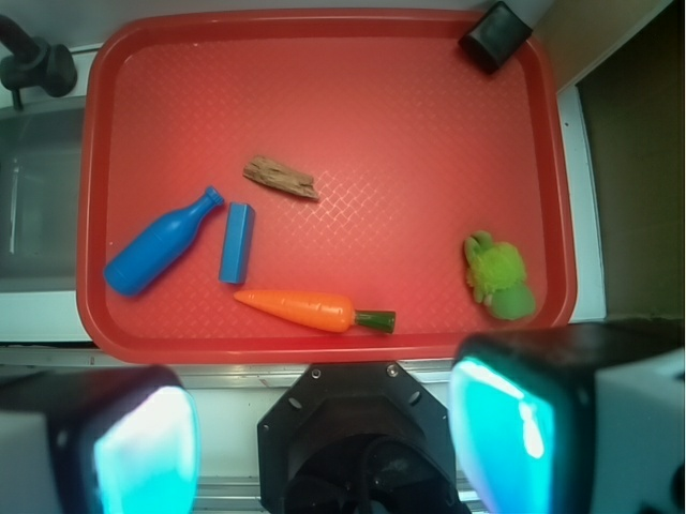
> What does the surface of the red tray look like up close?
It has a fine raised crisscross pattern across its base.
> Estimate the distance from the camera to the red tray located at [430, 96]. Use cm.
31.7cm
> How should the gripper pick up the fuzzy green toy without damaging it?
Close the fingers gently around its middle, since it looks soft and could get squashed.
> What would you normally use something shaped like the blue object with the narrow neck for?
It's shaped like a bottle, which is normally used for holding and pouring liquids.
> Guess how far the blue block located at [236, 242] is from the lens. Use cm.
27.4cm
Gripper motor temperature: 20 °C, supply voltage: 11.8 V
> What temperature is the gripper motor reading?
20 °C
